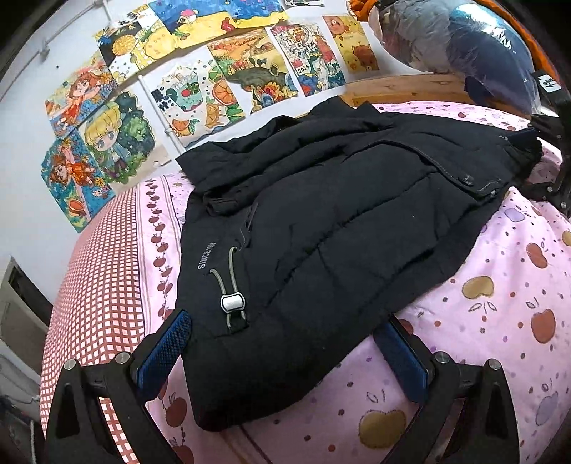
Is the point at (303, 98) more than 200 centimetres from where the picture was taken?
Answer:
no
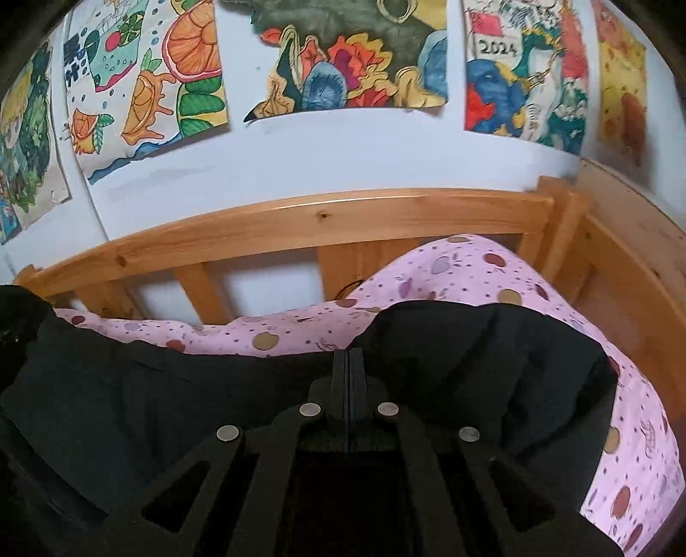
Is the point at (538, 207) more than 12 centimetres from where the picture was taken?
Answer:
yes
